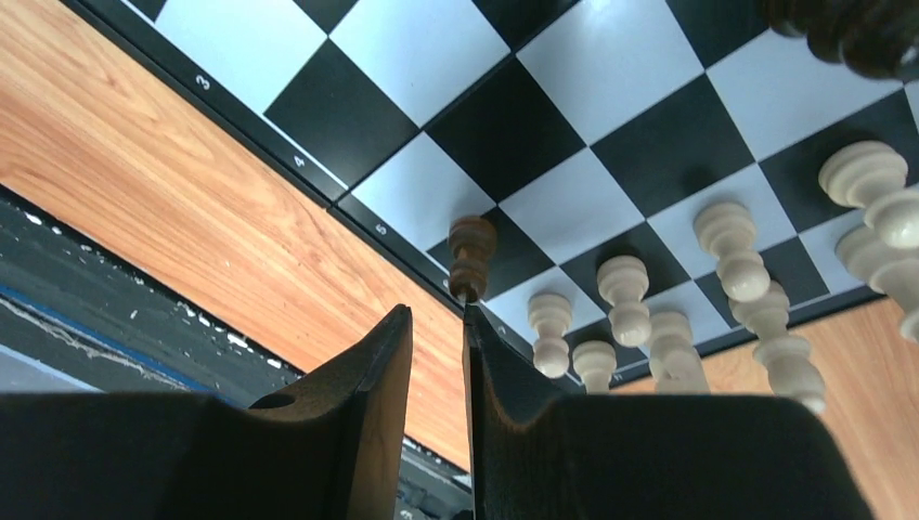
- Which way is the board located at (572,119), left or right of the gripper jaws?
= right
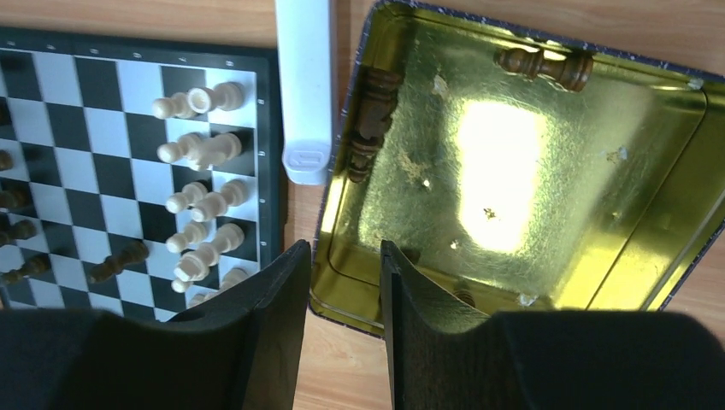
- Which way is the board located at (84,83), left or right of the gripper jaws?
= left
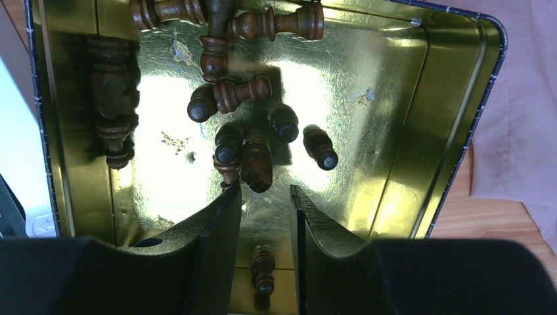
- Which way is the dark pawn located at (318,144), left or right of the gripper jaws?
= right
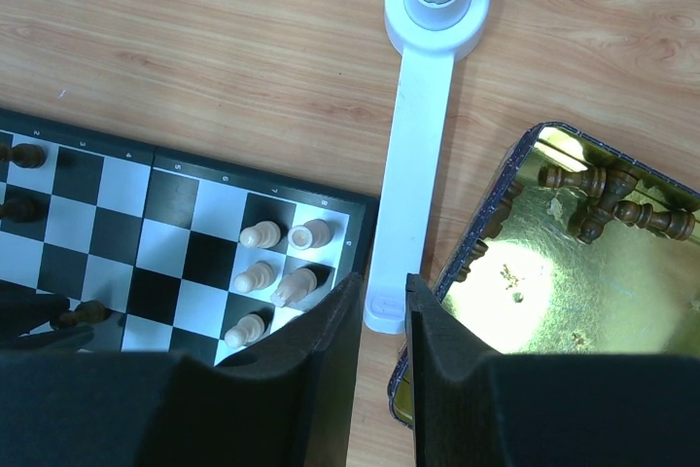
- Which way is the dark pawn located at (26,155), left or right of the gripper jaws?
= left
